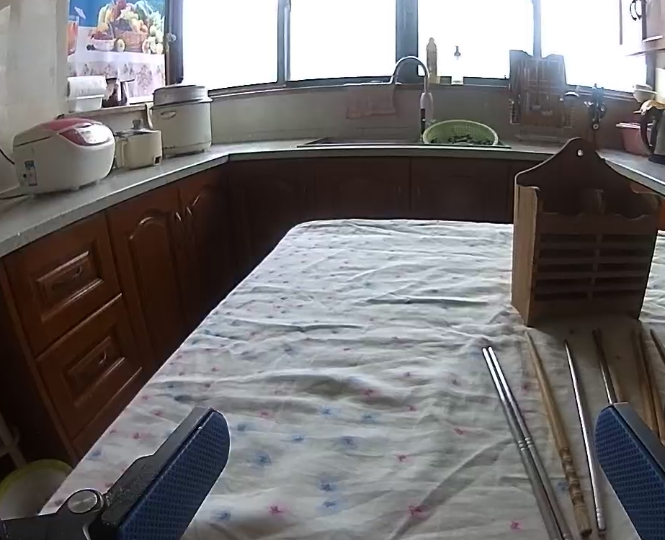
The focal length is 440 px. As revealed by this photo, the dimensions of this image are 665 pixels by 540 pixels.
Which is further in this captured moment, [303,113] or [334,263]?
[303,113]

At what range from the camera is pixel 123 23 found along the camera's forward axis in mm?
1821

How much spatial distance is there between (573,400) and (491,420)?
7.2cm

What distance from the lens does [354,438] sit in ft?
0.938

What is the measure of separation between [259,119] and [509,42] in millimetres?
1342

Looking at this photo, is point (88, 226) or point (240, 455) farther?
point (88, 226)

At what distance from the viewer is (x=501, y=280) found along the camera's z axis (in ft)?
1.687

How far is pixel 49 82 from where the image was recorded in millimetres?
1323

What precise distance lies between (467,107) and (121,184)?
1.505m

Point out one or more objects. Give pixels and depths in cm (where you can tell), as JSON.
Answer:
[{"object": "rice cooker", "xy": [63, 157], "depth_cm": 108.3}, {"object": "green basket", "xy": [459, 135]}, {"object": "chopsticks", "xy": [559, 433], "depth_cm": 26.2}]

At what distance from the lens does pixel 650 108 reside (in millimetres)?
1285

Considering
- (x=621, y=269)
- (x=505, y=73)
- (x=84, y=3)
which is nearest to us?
(x=621, y=269)

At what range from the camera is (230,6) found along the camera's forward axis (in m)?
2.177

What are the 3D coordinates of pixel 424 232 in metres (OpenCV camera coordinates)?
(0.148, -0.062, 0.712)

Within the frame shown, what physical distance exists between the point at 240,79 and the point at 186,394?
232.4cm

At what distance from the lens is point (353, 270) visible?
580 millimetres

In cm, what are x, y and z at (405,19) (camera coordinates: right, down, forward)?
(32.8, -128.7, 199.9)

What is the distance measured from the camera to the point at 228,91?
2314mm
